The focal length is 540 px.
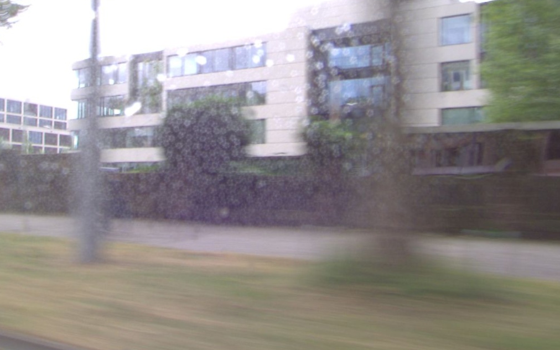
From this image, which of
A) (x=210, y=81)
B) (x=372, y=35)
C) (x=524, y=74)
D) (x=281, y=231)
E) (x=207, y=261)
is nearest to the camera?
(x=372, y=35)

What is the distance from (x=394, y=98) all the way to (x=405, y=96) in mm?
131

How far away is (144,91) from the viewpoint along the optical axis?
201 feet

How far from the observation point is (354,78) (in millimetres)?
54623

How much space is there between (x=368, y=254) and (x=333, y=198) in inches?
367

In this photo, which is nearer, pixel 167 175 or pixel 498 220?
pixel 498 220

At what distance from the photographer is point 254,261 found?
383 inches

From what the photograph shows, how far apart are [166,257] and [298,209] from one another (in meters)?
6.91

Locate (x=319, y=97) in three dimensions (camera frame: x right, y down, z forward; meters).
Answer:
(3.81, -7.62, 56.18)

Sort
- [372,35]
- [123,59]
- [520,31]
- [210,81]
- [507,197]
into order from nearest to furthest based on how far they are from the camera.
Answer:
[372,35] → [507,197] → [520,31] → [210,81] → [123,59]

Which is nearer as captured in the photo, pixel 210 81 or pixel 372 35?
pixel 372 35

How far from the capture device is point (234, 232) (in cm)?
1451

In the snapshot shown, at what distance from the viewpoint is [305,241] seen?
12.9m

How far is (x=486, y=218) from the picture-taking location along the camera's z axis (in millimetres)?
14227

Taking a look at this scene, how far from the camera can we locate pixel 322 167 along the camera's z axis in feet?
52.2

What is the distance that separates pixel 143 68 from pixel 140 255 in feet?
179

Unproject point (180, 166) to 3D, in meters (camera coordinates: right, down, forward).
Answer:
(-3.36, -0.27, 17.93)

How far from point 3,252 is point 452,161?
11729 mm

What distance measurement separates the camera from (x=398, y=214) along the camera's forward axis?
6403 mm

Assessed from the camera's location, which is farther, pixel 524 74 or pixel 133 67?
pixel 133 67

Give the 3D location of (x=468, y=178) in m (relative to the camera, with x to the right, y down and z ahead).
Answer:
(4.64, 0.07, 14.36)

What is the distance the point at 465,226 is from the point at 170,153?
932 cm

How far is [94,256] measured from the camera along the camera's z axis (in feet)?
28.2
